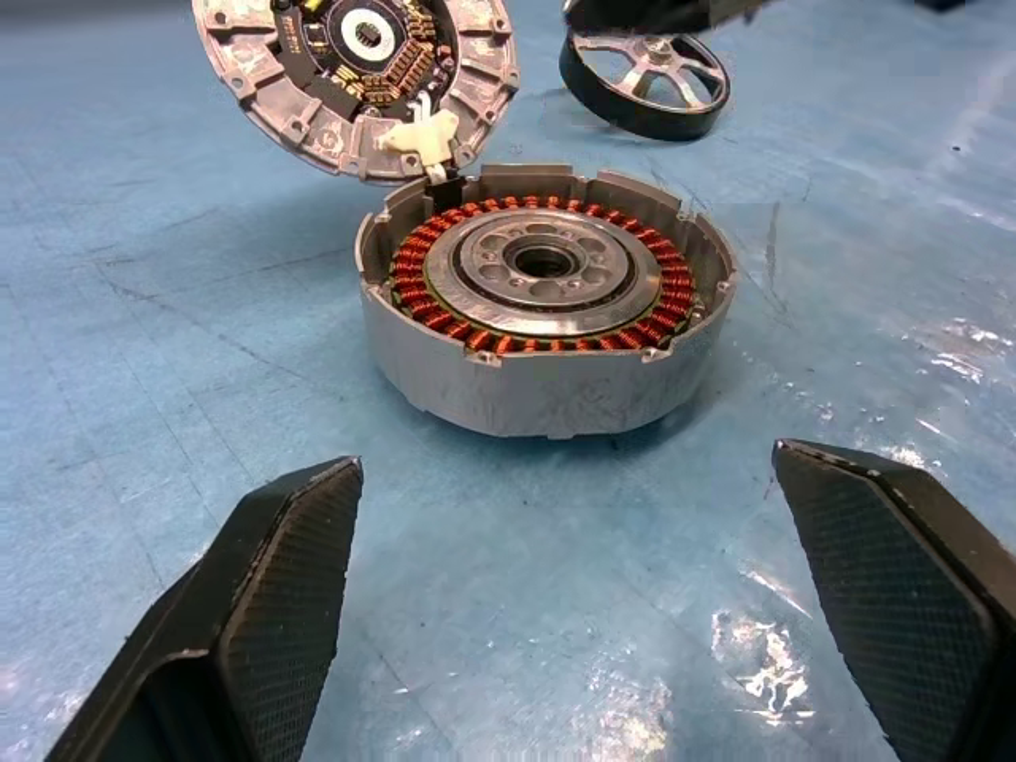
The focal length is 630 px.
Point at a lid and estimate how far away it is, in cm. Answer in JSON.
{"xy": [383, 91], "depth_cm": 18.1}
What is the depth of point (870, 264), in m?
0.22
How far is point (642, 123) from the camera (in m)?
0.29
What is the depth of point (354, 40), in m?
0.18
